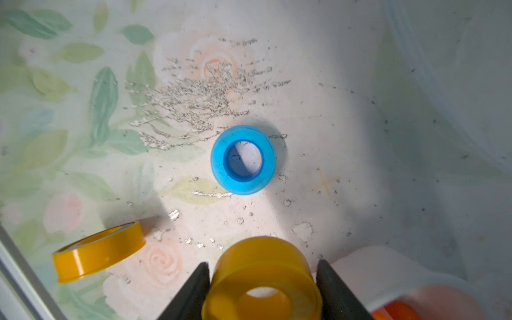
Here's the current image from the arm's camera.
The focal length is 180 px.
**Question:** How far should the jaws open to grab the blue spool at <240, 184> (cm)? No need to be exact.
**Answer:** 5 cm.

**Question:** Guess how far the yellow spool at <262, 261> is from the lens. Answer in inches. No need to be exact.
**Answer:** 3 in.

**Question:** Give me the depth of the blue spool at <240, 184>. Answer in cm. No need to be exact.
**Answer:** 15 cm.

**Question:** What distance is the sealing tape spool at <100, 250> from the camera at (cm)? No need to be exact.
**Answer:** 12 cm.

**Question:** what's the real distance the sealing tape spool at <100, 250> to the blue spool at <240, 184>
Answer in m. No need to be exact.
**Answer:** 0.11 m.

